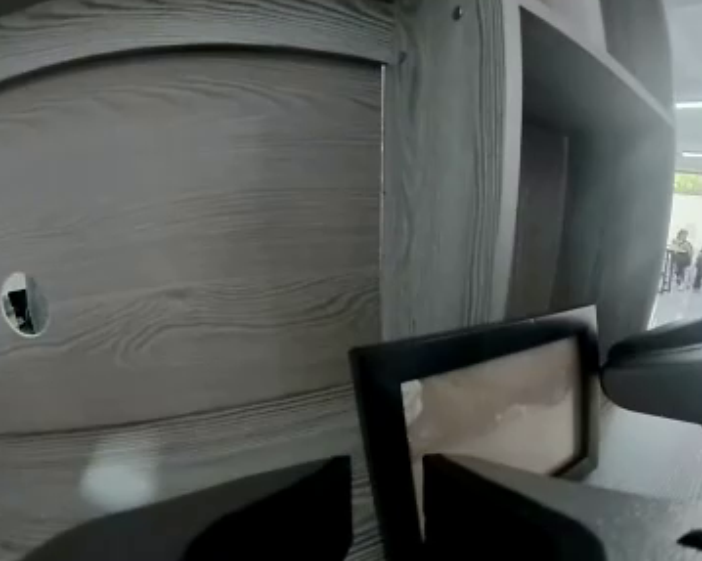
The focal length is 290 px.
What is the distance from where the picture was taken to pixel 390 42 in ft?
0.666

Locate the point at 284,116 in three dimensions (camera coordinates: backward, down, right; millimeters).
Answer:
(-208, -121, -50)

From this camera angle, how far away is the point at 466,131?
0.140 m

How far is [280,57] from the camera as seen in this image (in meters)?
0.196

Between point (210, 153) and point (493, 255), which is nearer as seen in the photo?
point (493, 255)

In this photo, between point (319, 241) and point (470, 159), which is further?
point (319, 241)

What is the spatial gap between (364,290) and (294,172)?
111 mm

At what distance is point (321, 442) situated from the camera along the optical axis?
0.193 metres

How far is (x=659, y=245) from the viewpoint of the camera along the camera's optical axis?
8.18 inches

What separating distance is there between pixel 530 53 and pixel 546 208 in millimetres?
212

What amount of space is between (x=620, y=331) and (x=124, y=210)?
0.478m

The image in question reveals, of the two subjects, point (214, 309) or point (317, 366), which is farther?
point (317, 366)

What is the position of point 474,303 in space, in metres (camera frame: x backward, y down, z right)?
(-0.146, 0.012, 0.064)

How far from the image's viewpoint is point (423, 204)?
186 mm

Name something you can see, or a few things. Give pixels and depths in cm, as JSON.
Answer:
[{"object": "upright divider", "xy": [454, 149], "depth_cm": 15.0}]

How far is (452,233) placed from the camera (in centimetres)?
15.9

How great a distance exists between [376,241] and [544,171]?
22.9cm

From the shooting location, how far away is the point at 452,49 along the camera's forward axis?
140 mm
